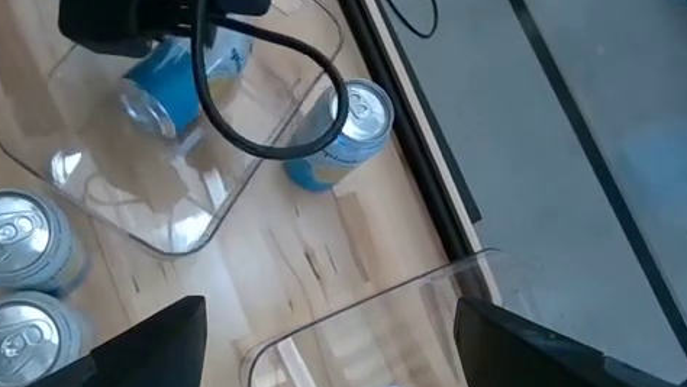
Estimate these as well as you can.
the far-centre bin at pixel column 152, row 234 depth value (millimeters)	428
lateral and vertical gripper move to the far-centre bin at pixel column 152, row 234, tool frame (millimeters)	left: 132 and down: 92
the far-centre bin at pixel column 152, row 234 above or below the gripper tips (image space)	above
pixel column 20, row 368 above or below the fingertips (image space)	below
